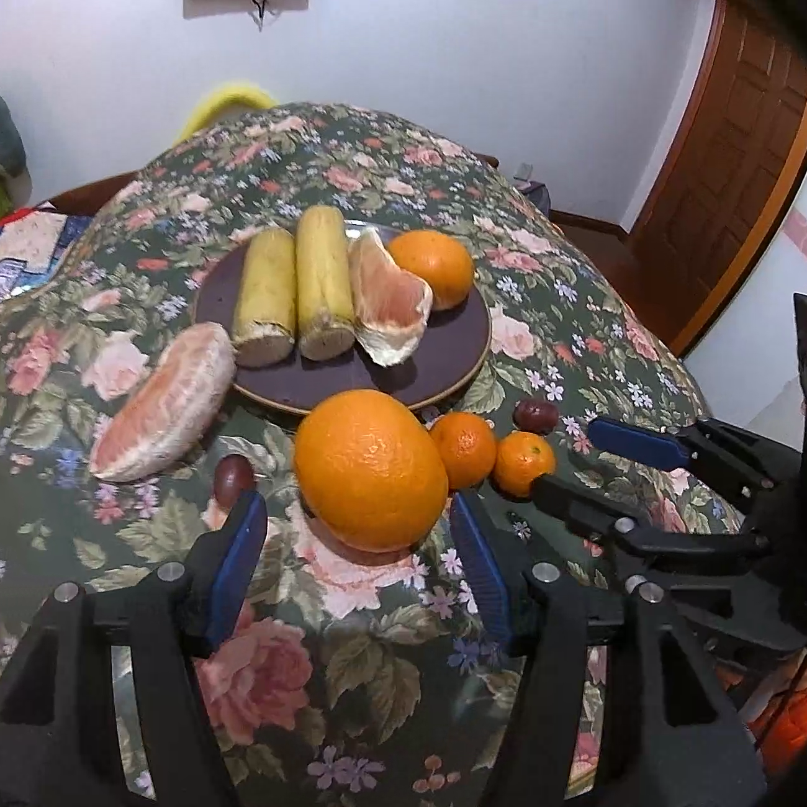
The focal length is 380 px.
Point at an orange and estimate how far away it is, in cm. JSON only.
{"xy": [367, 466], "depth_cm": 12.6}
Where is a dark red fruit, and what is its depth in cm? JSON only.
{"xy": [233, 475], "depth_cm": 16.1}
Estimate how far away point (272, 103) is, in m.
1.012
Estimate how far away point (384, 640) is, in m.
0.131
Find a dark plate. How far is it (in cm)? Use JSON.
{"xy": [450, 354], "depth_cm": 22.8}
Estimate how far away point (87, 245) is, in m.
0.365
